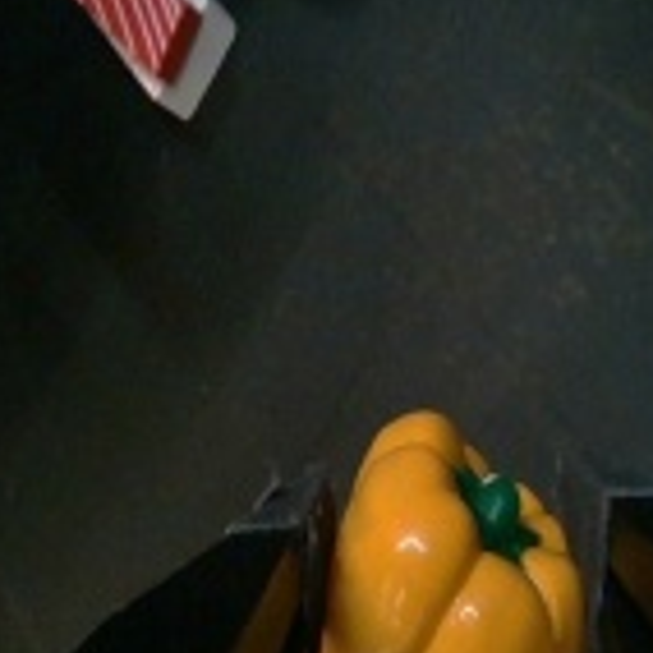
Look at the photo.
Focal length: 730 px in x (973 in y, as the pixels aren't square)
Distance (point (567,108), the squash at (443,627)) (mm): 163
range point (177,52) to point (572,425) (mm): 181
the squash at (443,627) distance from lens (mm): 113
range point (250,57) to point (544,328) (mm): 148
depth of point (567,108) (mm): 234
point (572,425) z distance from camera (mm): 220
